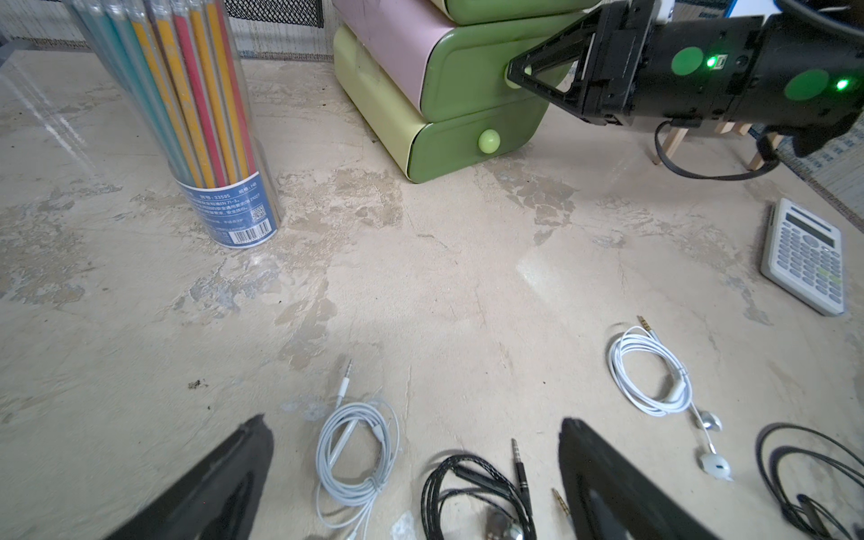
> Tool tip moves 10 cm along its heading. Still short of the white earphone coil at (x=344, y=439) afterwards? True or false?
false
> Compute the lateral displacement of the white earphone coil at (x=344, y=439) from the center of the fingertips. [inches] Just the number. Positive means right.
-2.0
